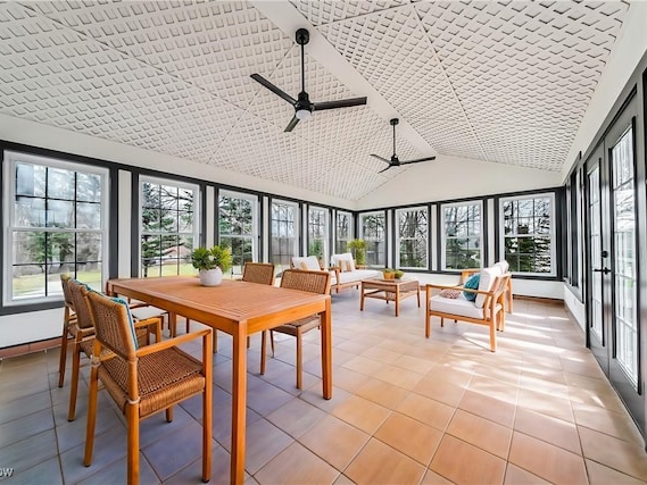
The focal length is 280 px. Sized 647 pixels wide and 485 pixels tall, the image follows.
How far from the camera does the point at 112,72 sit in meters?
2.65

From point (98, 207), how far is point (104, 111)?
1197mm

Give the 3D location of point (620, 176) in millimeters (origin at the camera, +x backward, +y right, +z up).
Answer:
(-2204, 2272, 509)

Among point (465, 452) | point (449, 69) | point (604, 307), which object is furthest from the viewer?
point (449, 69)

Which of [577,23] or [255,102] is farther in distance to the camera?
[255,102]

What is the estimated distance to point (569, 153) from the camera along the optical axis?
14.3 feet

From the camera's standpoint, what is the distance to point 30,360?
2.66 metres

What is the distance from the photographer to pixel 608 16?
1.96 meters

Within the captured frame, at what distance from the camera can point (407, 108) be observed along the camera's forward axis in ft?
13.5

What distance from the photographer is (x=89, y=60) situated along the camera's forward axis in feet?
8.16

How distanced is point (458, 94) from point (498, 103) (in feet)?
1.65

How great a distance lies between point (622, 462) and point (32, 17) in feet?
16.0

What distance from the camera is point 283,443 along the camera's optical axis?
1.59 m

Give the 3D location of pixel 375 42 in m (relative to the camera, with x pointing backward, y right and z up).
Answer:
(-2.73, 0.51, 1.97)

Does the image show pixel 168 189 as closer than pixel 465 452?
No

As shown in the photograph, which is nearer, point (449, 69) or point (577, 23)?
point (577, 23)

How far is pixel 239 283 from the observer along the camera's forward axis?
2.70 meters

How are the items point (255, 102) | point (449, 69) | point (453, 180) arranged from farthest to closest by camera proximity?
point (453, 180) > point (255, 102) > point (449, 69)

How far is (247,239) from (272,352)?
289 cm

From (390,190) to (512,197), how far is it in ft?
8.87

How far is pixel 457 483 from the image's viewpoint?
1.36m

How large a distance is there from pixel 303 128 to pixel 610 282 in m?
4.02

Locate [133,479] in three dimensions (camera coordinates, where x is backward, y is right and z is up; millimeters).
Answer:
(-1161, -823, -1025)
